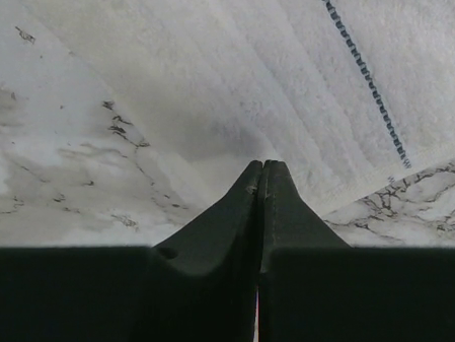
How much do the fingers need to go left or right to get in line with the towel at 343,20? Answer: right: 2.6 cm
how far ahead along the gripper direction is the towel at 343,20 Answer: 3.4 cm
